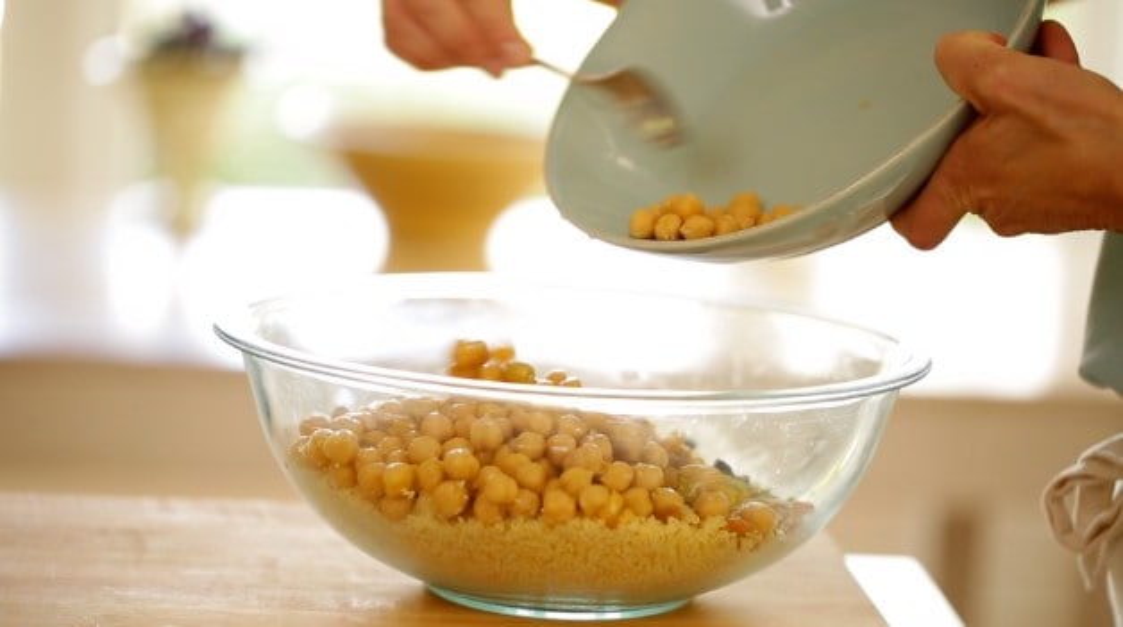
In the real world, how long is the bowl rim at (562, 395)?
Somewhere around 29.8 cm.

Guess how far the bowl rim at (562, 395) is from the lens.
111.3 cm or so.

